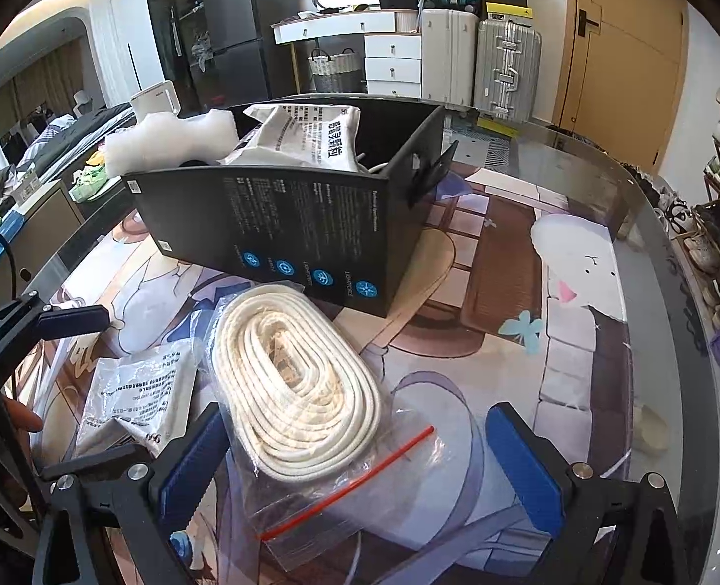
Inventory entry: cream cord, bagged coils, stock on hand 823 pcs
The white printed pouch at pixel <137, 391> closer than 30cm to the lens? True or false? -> true
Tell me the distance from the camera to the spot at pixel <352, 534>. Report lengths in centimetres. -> 8.4cm
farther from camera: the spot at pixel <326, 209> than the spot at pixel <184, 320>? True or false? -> false
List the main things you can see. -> A bagged coil of cream cord, an open black box, white printed packets, a glass-topped table, suitcases, a white desk with drawers, a door and the gripper's jaws.
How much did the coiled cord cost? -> Can't tell from the photo.
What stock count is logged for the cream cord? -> The entry logs 823 pcs on hand.
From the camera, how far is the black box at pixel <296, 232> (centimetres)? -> 12.6cm
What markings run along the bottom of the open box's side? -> A row of round blue icons.
